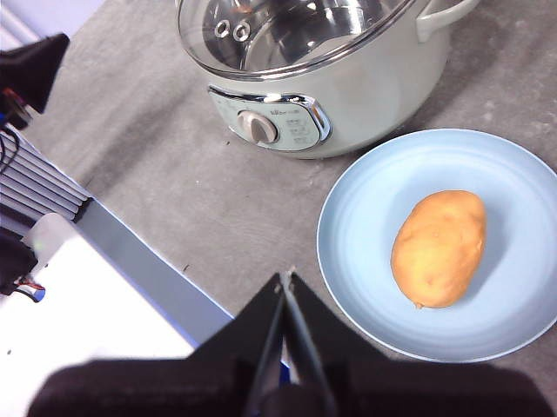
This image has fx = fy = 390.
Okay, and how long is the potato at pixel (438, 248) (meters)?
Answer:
~0.092 meters
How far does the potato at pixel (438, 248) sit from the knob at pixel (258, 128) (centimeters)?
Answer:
~18.0 centimeters
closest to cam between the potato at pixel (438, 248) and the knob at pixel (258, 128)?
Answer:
the potato
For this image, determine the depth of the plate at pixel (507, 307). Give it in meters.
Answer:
~0.296 meters
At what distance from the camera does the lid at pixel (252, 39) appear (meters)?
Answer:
~0.434 meters
